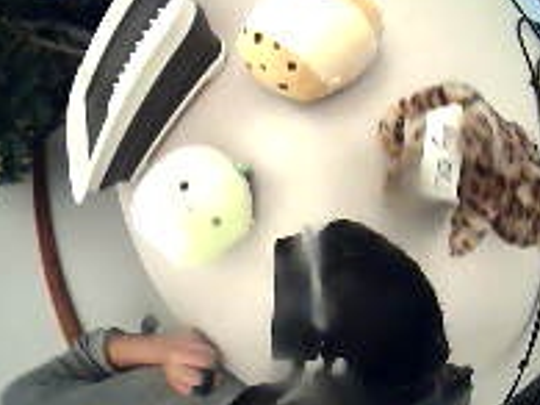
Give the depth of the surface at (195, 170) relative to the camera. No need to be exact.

18 cm

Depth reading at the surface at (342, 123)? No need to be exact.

19 cm

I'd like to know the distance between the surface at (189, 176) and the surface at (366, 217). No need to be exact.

16 cm

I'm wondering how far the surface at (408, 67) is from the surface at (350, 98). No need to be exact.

7 cm

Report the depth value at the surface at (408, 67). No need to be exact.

16 cm

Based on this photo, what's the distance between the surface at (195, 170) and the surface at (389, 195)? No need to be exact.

17 cm

